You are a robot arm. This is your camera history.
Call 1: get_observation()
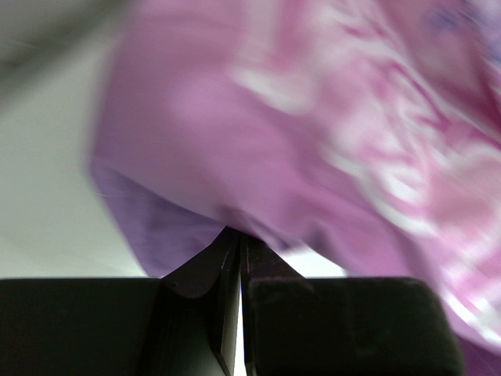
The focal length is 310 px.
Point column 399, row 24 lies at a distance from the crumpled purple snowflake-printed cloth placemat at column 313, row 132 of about 5.9 centimetres.
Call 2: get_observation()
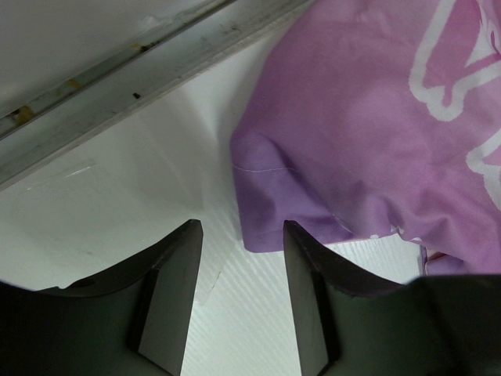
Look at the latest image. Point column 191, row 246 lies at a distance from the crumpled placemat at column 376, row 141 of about 9.3 centimetres.
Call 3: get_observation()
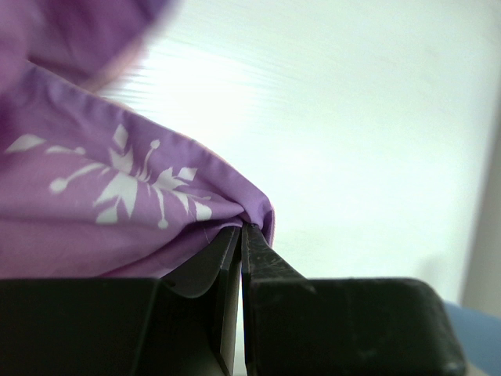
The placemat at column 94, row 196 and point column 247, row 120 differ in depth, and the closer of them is the placemat at column 94, row 196.
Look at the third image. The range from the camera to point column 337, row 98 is 28.6 centimetres.
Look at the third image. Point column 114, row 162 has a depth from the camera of 16.2 centimetres.
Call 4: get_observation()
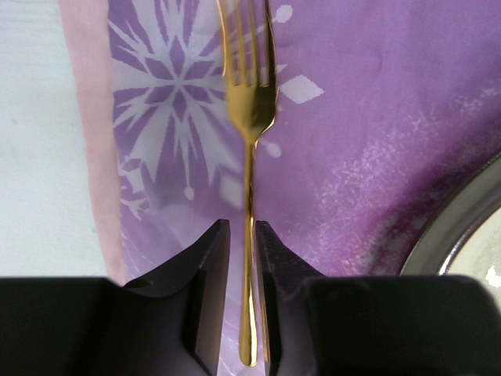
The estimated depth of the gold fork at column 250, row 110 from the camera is 13.8 centimetres.
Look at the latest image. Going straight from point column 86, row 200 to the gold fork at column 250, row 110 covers 11.3 centimetres.
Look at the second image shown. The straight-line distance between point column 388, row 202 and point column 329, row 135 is 4.3 centimetres.
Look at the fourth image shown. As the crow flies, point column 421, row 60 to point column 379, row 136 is 3.3 centimetres.
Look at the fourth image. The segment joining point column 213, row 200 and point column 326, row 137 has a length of 6.4 centimetres.
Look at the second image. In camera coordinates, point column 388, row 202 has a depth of 14.3 centimetres.
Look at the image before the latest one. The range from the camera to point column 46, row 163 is 14.5 centimetres.
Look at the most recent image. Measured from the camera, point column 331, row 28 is 12.3 centimetres away.
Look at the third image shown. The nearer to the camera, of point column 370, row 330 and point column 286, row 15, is point column 370, row 330.
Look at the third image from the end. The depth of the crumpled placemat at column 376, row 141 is 13.7 centimetres.
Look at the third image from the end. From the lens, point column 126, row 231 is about 15.3 centimetres away.
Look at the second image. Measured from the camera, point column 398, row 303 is 4.0 centimetres away.
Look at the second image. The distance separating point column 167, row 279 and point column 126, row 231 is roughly 7.3 centimetres.
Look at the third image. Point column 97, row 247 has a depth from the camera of 15.5 centimetres.
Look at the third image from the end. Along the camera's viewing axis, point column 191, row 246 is 12.6 centimetres out.
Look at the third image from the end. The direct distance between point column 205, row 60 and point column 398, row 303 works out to 12.9 centimetres.
